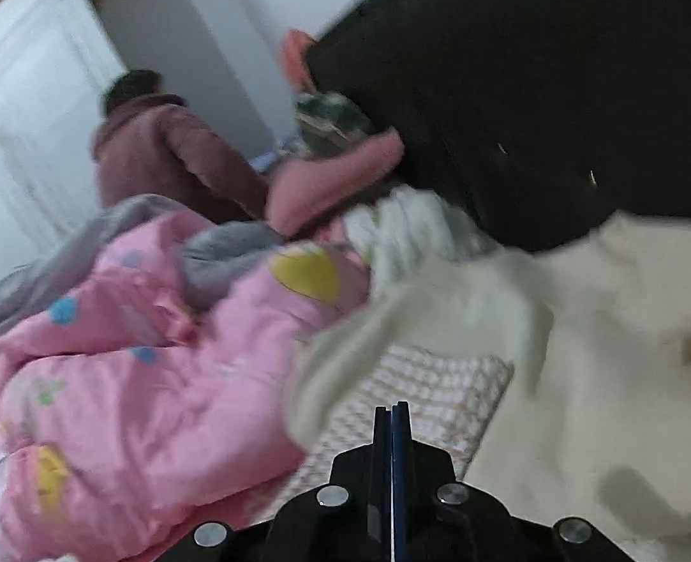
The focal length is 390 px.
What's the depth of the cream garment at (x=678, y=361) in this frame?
15.6 cm.
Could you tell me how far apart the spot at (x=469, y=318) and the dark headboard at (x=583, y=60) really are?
24.5 cm.
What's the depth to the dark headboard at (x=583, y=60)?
23.1 cm.
